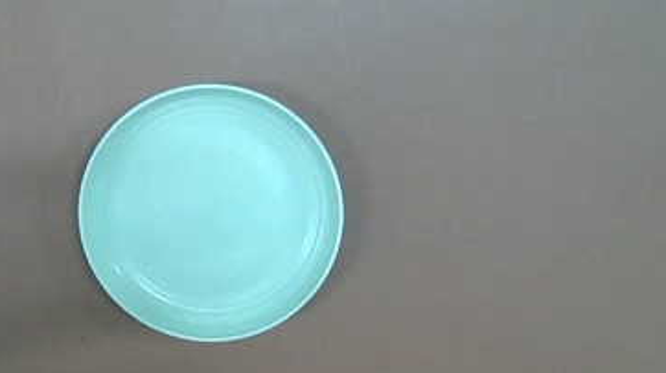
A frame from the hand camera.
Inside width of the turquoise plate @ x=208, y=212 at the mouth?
0.180 meters
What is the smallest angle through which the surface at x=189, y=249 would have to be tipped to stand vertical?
89°
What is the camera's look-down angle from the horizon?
76°
